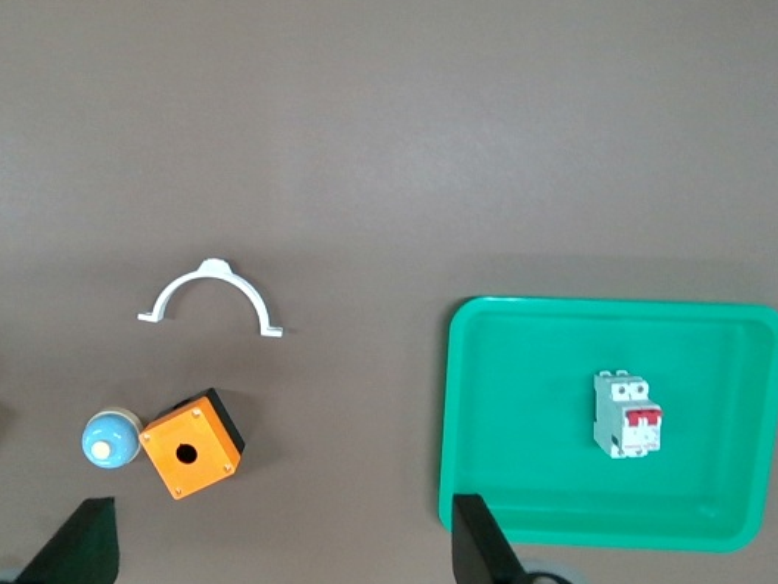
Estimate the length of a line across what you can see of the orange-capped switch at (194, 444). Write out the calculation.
Physical size ~ 8.8 cm
Edges: (155, 466), (233, 424)
Size in pixels = sqrt((233 - 155)**2 + (466 - 424)**2) = 89 px
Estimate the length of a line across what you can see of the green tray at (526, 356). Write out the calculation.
Physical size ~ 26.1 cm
Edges: (607, 544), (619, 301)
Size in pixels = sqrt((619 - 607)**2 + (544 - 301)**2) = 243 px
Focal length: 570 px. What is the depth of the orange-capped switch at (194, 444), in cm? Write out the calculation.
Depth = focal length * physical size / size in pixels = 570 * 8.8 / 89 = 56.4 cm
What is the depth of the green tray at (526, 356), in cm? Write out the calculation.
Depth = focal length * physical size / size in pixels = 570 * 26.1 / 243 = 61.2 cm
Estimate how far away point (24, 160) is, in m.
0.595
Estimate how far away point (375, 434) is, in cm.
62.2
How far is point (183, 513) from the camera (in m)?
0.650
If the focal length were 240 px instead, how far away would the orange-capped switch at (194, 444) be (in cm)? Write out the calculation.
Depth = focal length * physical size / size in pixels = 240 * 8.8 / 89 = 23.7 cm
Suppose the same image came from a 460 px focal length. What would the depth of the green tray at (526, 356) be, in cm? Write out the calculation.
Depth = focal length * physical size / size in pixels = 460 * 26.1 / 243 = 49.4 cm
